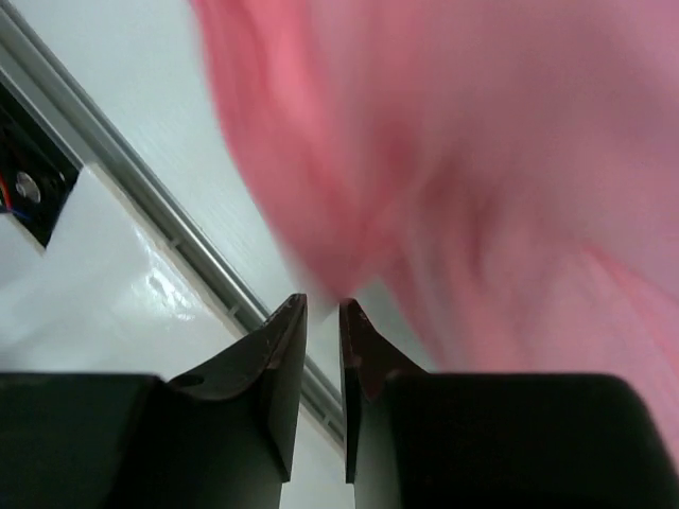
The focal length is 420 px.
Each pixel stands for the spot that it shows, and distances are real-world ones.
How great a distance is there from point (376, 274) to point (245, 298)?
0.091m

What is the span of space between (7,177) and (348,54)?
25.6cm

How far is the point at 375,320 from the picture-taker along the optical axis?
0.197 m

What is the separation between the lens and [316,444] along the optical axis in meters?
0.272

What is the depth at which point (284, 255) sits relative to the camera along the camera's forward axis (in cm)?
20.5

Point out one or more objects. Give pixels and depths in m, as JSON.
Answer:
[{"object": "metal rail", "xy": [127, 159], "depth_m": 0.225}, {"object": "pink shirt", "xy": [477, 191], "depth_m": 0.141}]

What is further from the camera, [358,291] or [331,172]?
[358,291]

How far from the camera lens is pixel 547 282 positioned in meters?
0.147

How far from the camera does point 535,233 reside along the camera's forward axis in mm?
140

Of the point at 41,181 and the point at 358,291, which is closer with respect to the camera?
the point at 358,291

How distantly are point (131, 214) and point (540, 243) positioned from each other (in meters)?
0.214

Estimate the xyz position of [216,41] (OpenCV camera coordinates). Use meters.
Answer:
(-0.048, -0.086, 0.161)

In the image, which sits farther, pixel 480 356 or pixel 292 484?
pixel 292 484

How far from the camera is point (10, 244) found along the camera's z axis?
1.075ft

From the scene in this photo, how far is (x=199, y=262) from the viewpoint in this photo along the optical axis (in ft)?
0.794

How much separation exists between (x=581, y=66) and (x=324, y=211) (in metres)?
0.103

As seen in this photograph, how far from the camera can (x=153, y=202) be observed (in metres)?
0.233

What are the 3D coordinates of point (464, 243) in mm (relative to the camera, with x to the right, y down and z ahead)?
(46, -6, 153)
